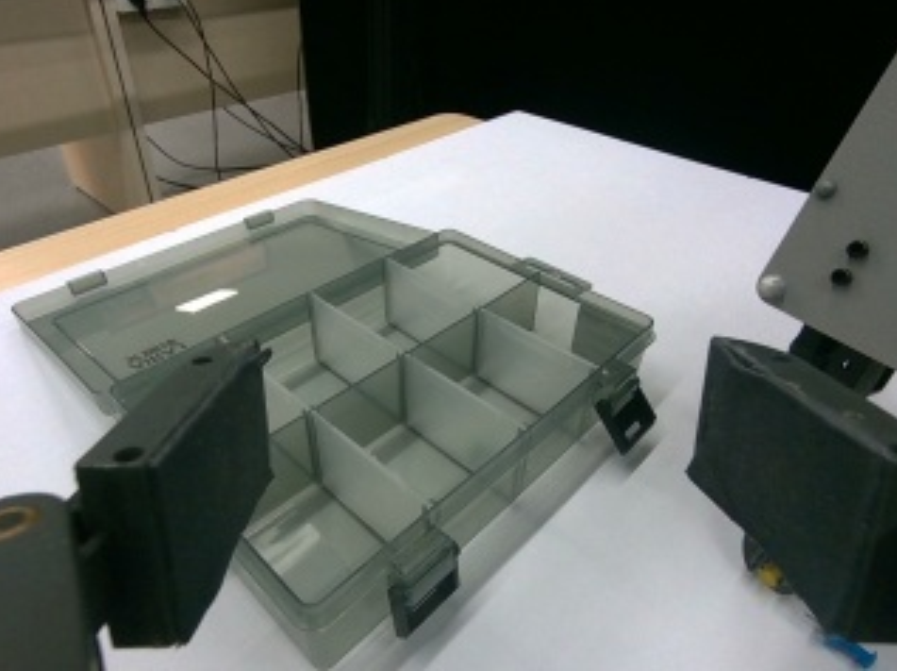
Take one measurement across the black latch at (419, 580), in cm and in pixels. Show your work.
Physical size ≈ 2.7 cm
Edges: (391, 609), (455, 545)
Size in the image = √((455 − 391)² + (609 − 545)²) = 91 px
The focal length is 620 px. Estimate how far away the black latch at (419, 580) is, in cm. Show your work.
Distance from the camera = focal length × physical size ÷ size in the image = 620 × 2.7 ÷ 91 = 18.4 cm
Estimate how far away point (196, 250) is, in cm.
40.2
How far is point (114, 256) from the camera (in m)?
0.396
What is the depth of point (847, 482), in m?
0.068
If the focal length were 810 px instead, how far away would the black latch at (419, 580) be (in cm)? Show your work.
Distance from the camera = focal length × physical size ÷ size in the image = 810 × 2.7 ÷ 91 = 24.0 cm
